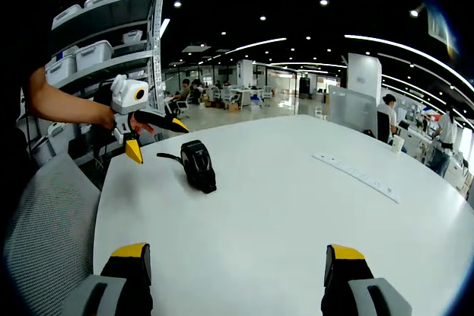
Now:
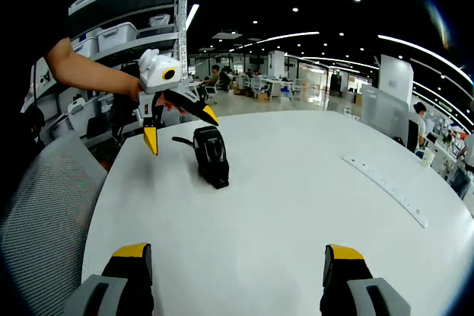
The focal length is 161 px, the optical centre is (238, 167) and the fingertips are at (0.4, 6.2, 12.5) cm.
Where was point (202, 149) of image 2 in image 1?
[190, 161]
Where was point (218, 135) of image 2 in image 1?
[203, 148]
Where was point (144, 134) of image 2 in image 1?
[127, 148]
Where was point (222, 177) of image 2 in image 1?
[211, 183]
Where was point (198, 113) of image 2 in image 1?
[173, 128]
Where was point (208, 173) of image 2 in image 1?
[198, 181]
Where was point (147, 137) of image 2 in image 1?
[131, 148]
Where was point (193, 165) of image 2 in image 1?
[182, 176]
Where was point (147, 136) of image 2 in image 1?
[131, 148]
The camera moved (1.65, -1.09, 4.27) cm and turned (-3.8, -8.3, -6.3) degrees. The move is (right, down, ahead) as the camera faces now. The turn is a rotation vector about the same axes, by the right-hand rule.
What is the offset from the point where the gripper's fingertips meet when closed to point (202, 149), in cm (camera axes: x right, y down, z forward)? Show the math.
Match in image 1: (190, 161)
Lens distortion: small
Without the rotation = (190, 161) rotated by (3.8, 8.3, 6.3) degrees = (216, 147)
Disparity in x = 216 - 202 = 14 px
Pixels from centre = 216 - 238 = -22 px
Depth = (focal length * move right - pixels from centre * move ahead) / disparity = (161 * 1.65 - (-22) * 4.27) / 14 = (265.65 - (-93.94)) / 14 = 359.59 / 14 = 25.7 cm
Right of the camera ≈ -6.0 cm
Down from the camera ≈ -2.9 cm
From the fingertips = (right, down, depth) - fingertips = (-6.0, -2.9, 25.7) - (0.4, 6.2, 12.5) = (-6.4, -9.1, 13.2) cm
Between the fingers? no
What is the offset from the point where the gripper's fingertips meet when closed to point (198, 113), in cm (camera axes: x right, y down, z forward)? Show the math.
Match in image 1: (173, 128)
Lens distortion: small
Without the rotation = (173, 128) rotated by (3.8, 8.3, 6.3) degrees = (203, 113)
Disparity in x = 203 - 198 = 5 px, too small to triangulate
Estimated depth ≈ 28.4 cm
Right of the camera ≈ -7.4 cm
Down from the camera ≈ -10.1 cm
From the fingertips = (right, down, depth) - fingertips = (-7.4, -10.1, 28.4) - (0.4, 6.2, 12.5) = (-7.8, -16.3, 15.9) cm
Between the fingers? no
